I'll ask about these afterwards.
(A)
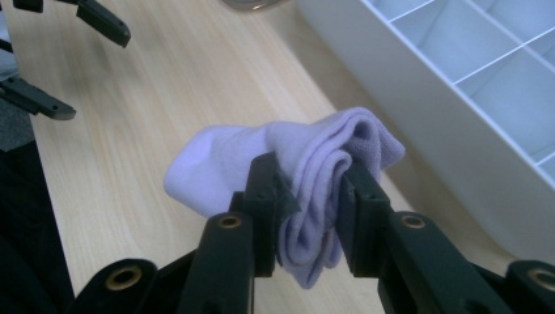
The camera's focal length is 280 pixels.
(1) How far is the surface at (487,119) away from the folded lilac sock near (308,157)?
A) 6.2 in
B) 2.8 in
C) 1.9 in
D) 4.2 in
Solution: D
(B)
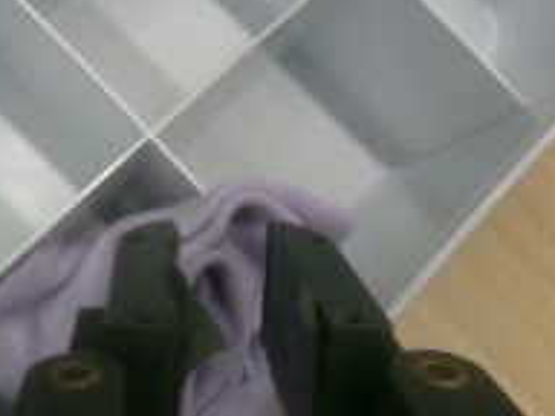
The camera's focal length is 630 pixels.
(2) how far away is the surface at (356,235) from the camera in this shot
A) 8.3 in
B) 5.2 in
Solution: A
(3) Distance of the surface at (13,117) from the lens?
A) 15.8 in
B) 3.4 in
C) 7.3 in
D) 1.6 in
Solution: C
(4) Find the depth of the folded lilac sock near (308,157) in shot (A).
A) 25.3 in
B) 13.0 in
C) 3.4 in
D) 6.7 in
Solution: C
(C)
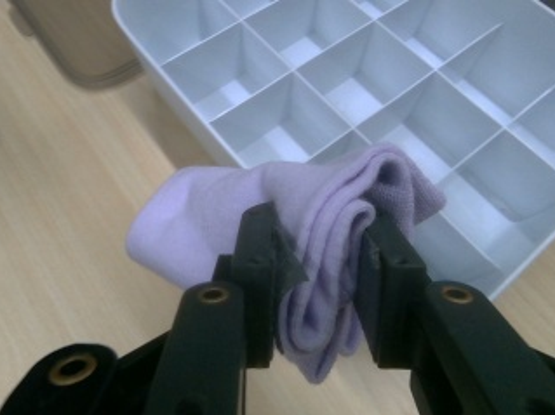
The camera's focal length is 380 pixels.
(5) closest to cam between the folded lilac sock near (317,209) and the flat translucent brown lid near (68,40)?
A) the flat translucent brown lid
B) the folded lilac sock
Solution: B
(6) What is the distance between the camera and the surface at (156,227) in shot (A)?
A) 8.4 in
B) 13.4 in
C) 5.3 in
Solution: A
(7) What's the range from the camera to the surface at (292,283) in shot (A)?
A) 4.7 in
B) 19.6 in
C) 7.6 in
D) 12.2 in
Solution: C
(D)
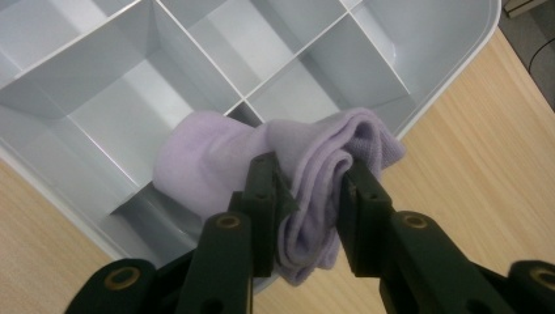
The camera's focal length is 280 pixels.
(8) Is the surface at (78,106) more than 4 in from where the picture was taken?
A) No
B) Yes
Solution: B
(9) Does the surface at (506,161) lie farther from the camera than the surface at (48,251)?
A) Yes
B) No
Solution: A
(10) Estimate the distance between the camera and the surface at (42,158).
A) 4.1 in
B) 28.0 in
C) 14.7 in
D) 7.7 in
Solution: A
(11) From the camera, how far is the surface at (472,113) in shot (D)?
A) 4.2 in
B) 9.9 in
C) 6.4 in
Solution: B
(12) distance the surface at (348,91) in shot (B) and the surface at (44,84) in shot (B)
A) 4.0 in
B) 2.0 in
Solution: A
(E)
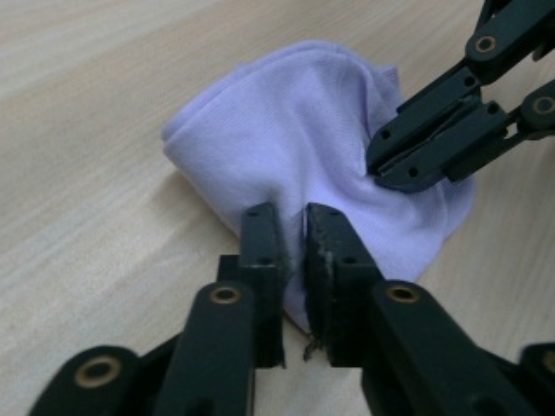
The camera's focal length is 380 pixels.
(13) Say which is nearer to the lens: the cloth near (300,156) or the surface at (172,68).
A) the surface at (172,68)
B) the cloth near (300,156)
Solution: B
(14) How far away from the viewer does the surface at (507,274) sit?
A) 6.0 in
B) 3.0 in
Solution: A
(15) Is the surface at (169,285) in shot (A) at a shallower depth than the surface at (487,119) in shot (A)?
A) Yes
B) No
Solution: A
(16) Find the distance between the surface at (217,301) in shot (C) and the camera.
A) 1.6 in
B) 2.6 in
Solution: B
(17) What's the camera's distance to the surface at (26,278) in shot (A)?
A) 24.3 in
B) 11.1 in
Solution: B
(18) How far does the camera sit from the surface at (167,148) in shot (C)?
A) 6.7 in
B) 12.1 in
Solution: B
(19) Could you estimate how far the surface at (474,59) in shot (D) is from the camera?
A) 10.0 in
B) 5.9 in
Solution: A
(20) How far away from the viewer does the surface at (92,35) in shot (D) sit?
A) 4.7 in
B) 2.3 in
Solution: A
